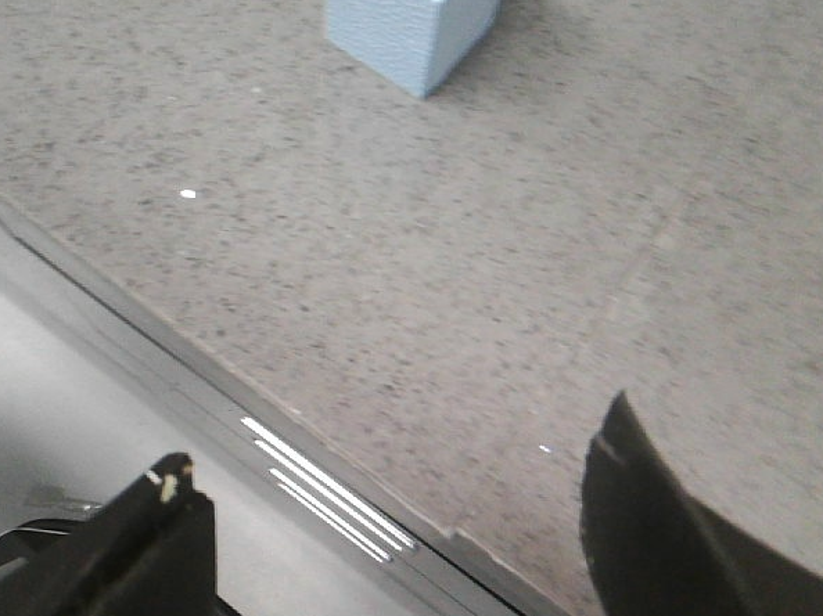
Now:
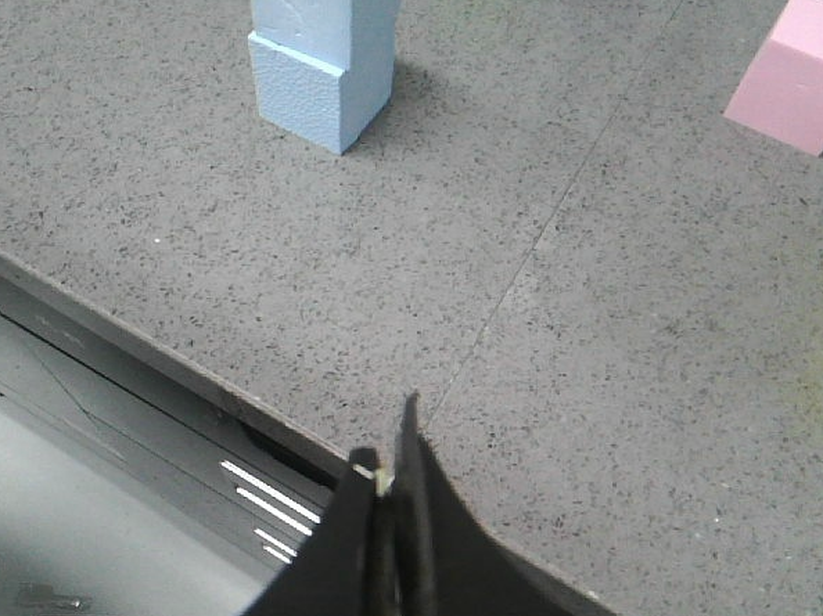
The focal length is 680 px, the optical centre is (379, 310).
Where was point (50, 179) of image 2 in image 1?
[63, 101]
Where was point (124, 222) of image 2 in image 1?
[149, 166]
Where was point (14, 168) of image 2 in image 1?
[20, 82]
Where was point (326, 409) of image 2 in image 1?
[378, 432]
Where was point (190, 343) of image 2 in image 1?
[219, 333]
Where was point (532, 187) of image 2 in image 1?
[658, 162]
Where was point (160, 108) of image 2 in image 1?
[200, 17]
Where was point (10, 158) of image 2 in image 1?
[16, 69]
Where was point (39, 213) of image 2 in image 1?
[47, 146]
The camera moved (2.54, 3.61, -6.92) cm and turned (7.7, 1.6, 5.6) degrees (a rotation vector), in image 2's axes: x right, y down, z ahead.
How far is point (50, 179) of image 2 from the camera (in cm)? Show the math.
In image 1: (63, 101)
Lens distortion: small
Without the rotation = (63, 101) rotated by (-7.7, -1.6, -5.6) degrees = (35, 227)
Shift in y = 227 - 179 = 48 px
Pixels from centre = 227 - 310 = -83 px
Depth = (focal length * move down - pixels from centre * move ahead) / shift = (680 * 3.61 - (-83) * (-6.92)) / 48 = (2454.8 - 574.36) / 48 = 1880.44 / 48 = 39.2 cm
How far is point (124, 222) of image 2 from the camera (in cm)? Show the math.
In image 1: (149, 166)
Lens distortion: small
Without the rotation = (149, 166) rotated by (-7.7, -1.6, -5.6) degrees = (123, 282)
Shift in y = 282 - 222 = 60 px
Pixels from centre = 282 - 310 = -28 px
Depth = (focal length * move down - pixels from centre * move ahead) / shift = (680 * 3.61 - (-28) * (-6.92)) / 60 = (2454.8 - 193.76) / 60 = 2261.04 / 60 = 37.7 cm
